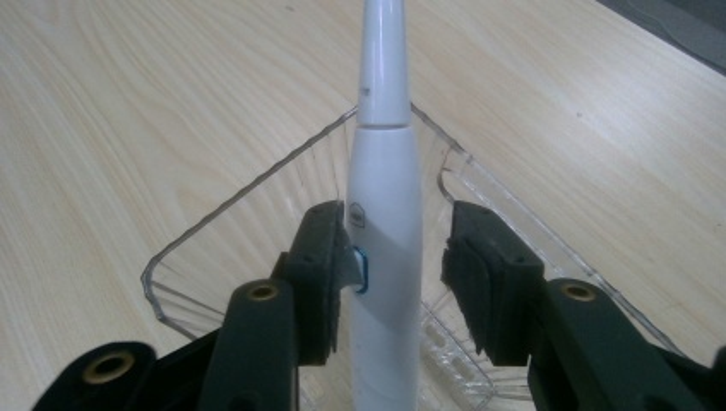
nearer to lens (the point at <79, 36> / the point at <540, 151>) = The point at <540, 151>
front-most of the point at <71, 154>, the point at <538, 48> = The point at <71, 154>
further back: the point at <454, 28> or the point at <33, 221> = The point at <454, 28>
